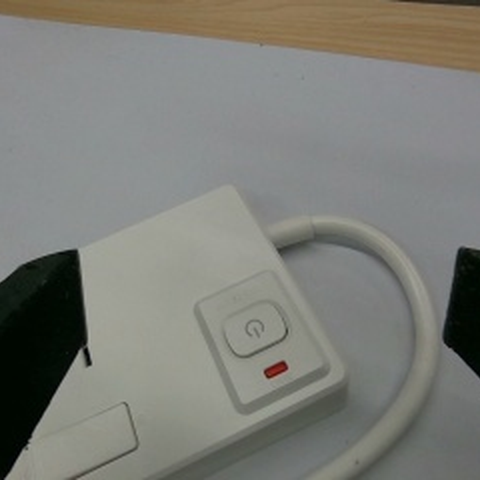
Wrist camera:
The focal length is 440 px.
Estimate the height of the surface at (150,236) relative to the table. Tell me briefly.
Its height is 1 inch.
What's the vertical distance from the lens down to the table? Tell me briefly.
It's 6 inches up.
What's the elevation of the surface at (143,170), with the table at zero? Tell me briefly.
It's 0 inches up.
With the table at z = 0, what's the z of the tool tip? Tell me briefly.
The tips are 2 inches up.
